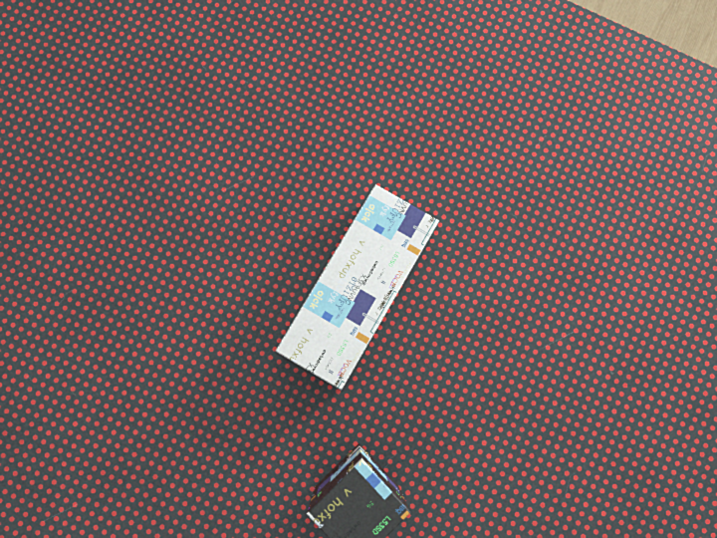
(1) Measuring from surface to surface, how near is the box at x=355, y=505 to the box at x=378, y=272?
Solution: about 5.1 centimetres
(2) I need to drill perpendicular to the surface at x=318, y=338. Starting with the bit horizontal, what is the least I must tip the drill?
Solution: about 90°
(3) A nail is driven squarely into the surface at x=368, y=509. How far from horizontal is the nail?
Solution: about 90°
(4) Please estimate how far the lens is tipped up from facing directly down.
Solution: about 9°
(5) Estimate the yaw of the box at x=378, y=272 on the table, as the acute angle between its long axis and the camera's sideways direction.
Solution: about 60°
